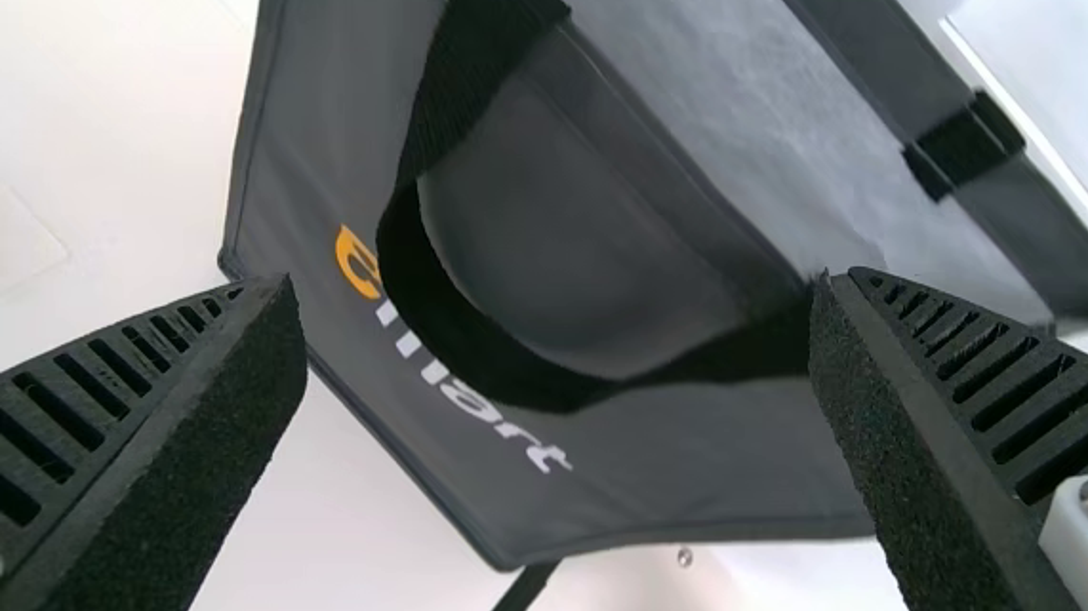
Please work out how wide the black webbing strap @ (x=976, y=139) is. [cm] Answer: About 2.4 cm.
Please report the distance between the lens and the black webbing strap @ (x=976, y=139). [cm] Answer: About 27.4 cm.
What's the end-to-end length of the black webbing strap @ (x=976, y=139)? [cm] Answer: About 3.7 cm.
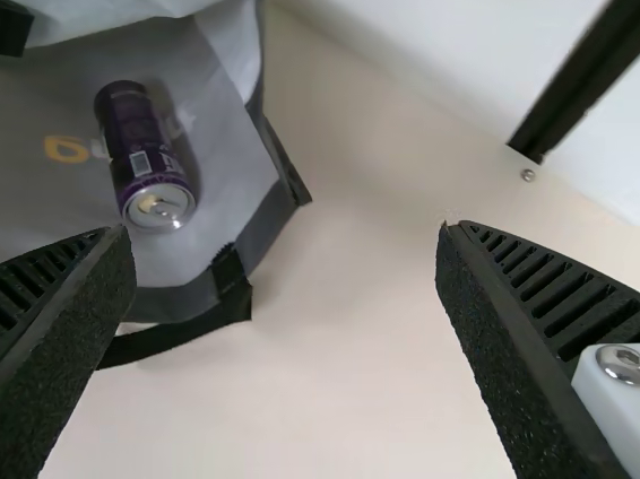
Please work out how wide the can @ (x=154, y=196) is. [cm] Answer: About 5.3 cm.
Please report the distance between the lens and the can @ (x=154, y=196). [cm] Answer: About 33.9 cm.
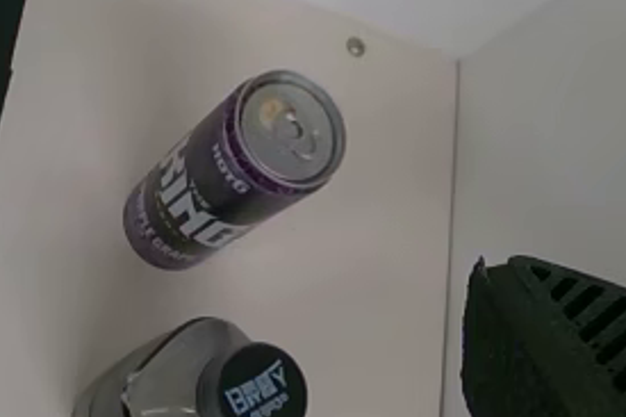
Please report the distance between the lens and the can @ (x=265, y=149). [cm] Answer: About 38.2 cm.
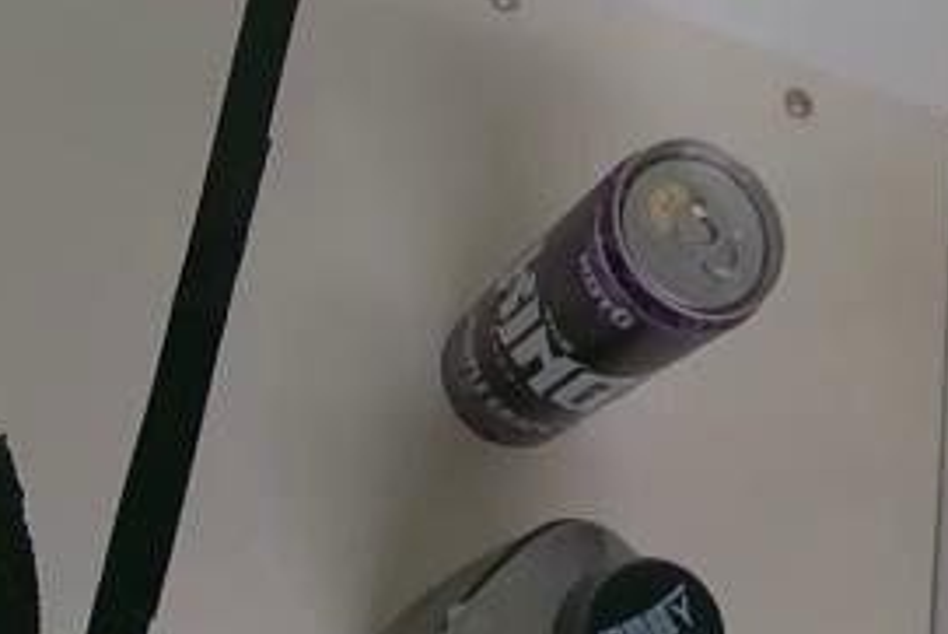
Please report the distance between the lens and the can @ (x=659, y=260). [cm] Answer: About 38.1 cm.
